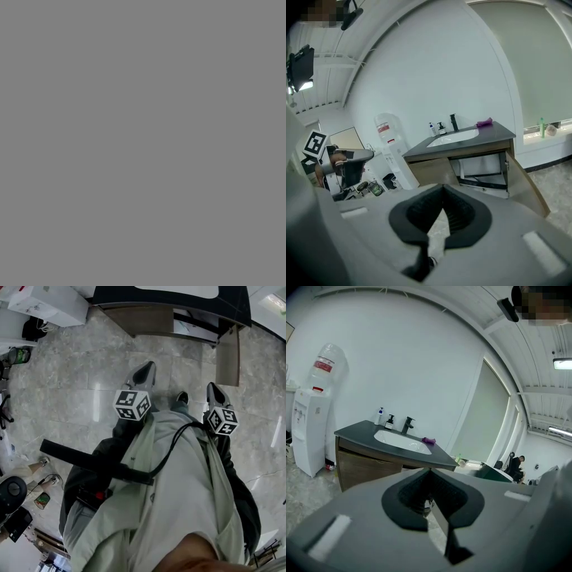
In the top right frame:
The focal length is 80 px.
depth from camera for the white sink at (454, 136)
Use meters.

0.796 meters.

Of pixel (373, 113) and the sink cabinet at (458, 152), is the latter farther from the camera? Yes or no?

No.

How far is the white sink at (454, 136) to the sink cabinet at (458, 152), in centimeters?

36.6 centimeters.

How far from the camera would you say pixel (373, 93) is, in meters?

1.292 meters.

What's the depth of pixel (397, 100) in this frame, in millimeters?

1104 millimeters.

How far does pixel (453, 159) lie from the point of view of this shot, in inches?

20.7 inches.

